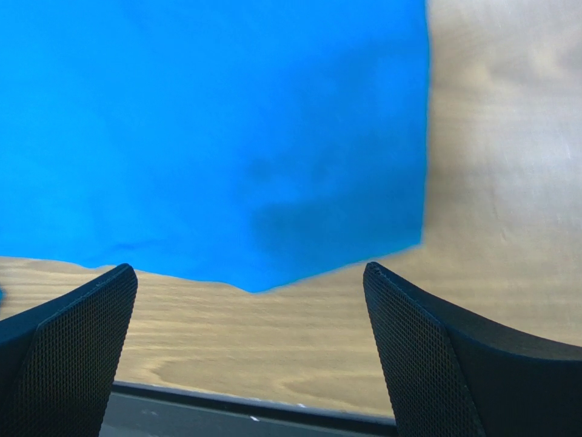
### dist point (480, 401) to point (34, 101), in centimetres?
~25.8 cm

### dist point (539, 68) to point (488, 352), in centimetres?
~12.7 cm

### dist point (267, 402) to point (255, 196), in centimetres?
~15.3 cm

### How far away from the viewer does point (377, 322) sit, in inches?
~5.4 in

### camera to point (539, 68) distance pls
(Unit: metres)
~0.152 m

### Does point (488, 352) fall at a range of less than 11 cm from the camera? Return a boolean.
true

